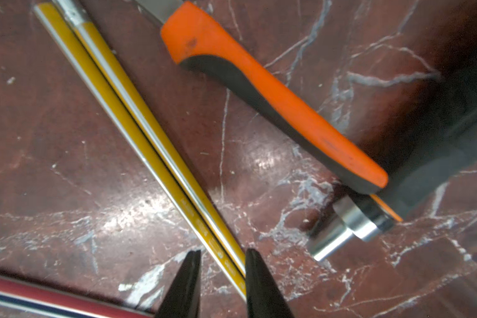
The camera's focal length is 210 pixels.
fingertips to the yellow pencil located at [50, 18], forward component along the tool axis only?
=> 27 millimeters
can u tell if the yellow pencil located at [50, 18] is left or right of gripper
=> Left
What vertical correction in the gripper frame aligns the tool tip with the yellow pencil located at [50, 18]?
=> 91 millimeters up
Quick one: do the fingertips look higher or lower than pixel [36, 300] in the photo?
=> Higher
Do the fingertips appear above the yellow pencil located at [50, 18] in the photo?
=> No
